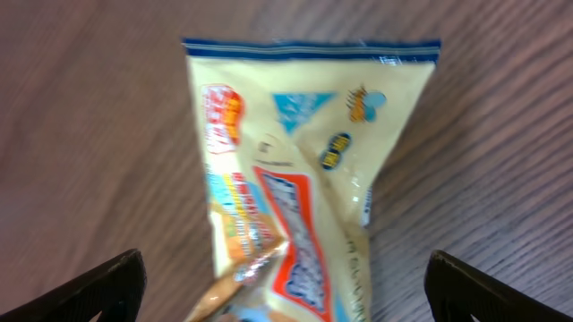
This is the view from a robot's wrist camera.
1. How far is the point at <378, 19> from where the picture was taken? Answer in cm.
16.2
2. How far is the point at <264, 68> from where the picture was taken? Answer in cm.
15.2
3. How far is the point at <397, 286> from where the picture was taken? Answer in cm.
18.7
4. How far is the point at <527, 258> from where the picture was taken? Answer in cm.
16.6
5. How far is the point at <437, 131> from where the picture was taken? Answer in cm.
16.5
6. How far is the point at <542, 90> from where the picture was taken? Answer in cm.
15.0
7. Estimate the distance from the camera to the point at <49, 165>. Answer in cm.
23.8
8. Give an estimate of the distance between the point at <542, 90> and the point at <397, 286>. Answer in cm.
13.8
